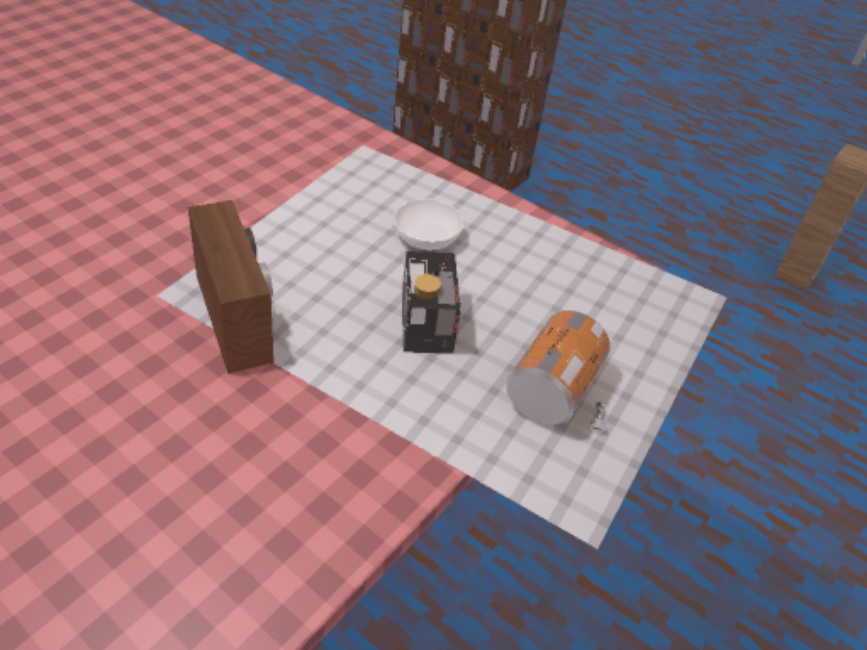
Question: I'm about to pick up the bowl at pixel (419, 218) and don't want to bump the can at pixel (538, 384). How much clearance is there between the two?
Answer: 18.1 cm

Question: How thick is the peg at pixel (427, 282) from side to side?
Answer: 2.8 cm

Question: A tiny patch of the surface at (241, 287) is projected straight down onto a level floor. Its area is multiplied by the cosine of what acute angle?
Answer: 0 degrees

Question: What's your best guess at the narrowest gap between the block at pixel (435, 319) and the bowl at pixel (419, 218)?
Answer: 6.6 cm

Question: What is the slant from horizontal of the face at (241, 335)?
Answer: 90 degrees

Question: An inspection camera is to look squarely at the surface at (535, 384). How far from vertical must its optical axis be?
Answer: 89 degrees

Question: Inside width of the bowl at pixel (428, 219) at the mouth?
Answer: 8.7 cm

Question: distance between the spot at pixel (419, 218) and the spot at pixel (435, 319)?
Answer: 24.2 cm

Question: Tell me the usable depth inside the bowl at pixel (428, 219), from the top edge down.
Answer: 2.6 cm

